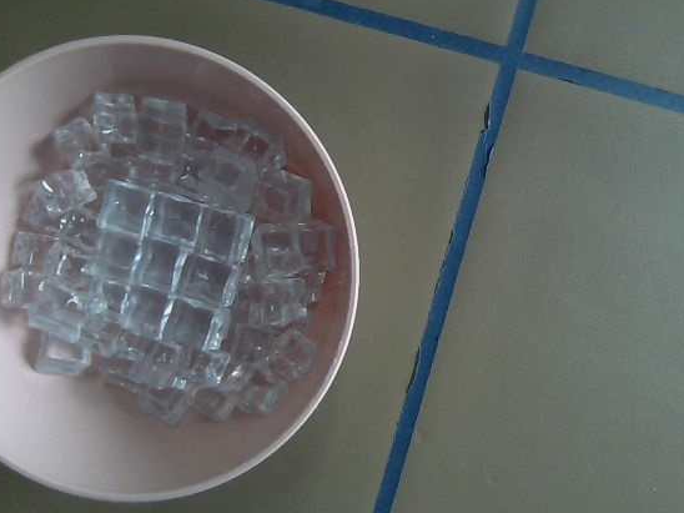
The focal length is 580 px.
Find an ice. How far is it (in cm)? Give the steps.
Position in the image: (59, 357)
Edges: (60, 373), (67, 342)
Apparent size = sqrt((67 - 60)^2 + (373 - 342)^2) = 32 px
True size ≈ 1.7 cm
Depth = focal length * true size / apparent size = 580 * 1.7 / 32 = 30.8 cm
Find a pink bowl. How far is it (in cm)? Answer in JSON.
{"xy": [79, 436], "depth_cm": 28.7}
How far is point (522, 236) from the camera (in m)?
0.337
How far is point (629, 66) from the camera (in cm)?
33.2
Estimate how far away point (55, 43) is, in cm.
34.1
